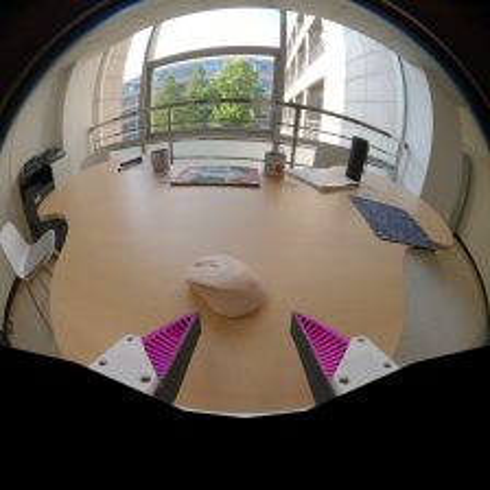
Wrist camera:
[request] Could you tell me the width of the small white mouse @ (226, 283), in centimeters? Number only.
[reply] 6.4
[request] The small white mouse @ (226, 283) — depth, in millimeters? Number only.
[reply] 215
